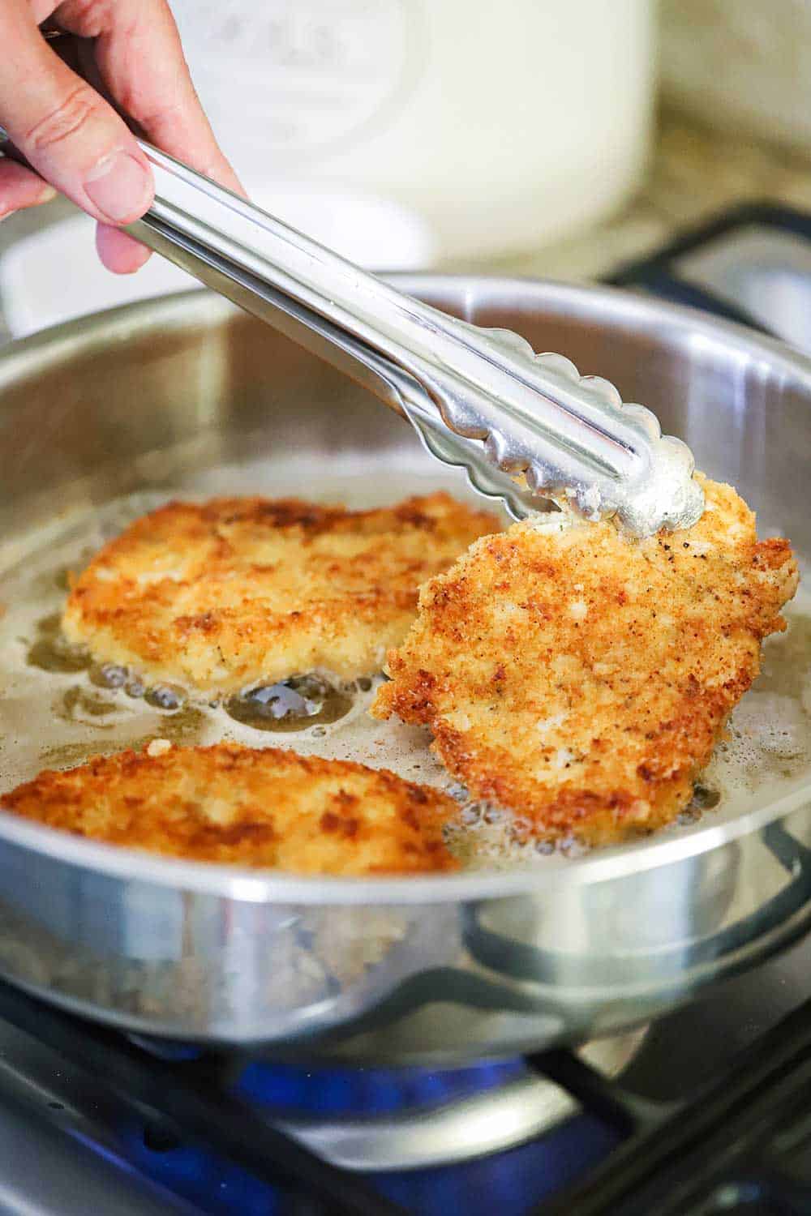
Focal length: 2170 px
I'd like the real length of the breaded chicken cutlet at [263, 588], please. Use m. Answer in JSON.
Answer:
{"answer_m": 0.130}
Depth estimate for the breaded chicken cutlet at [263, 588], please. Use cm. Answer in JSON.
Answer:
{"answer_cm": 63.2}
